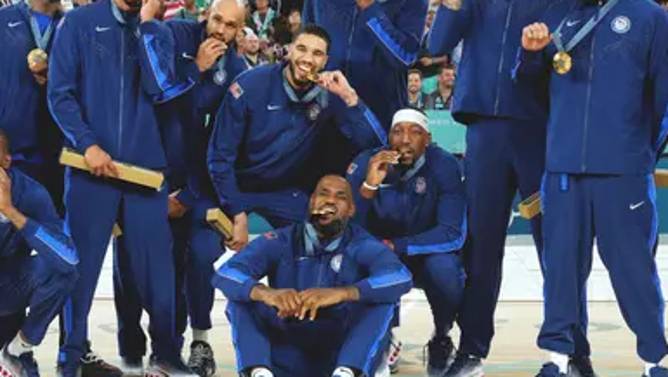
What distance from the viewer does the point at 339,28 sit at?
8.09 meters

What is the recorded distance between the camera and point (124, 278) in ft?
25.8

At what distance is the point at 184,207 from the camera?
26.6ft

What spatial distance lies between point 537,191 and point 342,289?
1205 mm

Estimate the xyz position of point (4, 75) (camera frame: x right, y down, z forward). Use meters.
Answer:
(-1.59, -0.54, 7.69)

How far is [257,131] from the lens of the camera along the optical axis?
7997 mm

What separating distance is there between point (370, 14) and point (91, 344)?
2.54 m

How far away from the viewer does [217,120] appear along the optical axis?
26.3ft

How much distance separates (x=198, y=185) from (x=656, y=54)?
249 centimetres

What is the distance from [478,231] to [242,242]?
115cm

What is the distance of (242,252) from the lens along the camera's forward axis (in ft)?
23.4

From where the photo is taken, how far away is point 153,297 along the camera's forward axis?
7714 millimetres

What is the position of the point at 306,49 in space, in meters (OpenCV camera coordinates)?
(-0.13, -0.67, 7.74)

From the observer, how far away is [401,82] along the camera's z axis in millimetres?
8264

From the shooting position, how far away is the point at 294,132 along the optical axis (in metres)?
7.99

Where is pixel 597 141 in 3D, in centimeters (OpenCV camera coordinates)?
(115, -20, 701)

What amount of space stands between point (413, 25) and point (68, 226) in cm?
200

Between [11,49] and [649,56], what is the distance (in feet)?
9.87
